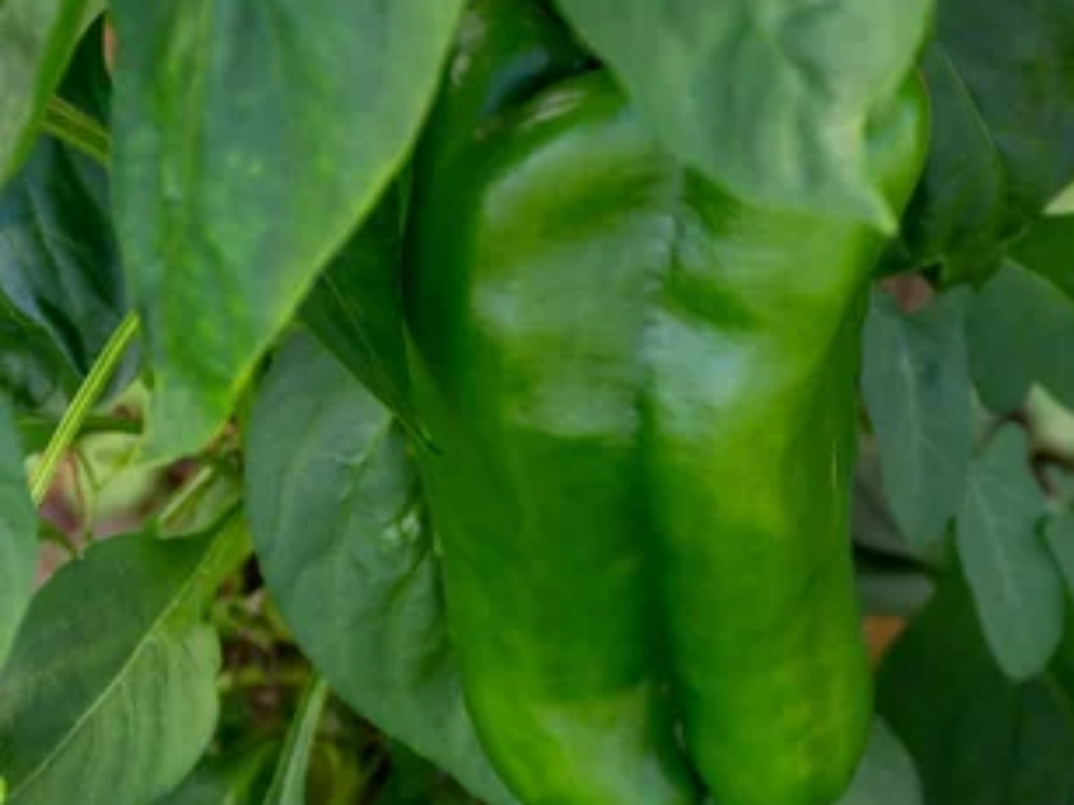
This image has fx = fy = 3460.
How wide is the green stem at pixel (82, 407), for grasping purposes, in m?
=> 0.003 m
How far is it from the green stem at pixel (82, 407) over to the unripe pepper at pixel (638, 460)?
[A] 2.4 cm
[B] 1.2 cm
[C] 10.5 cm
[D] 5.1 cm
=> C
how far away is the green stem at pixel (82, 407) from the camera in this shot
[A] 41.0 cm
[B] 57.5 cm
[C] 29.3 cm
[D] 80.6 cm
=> B
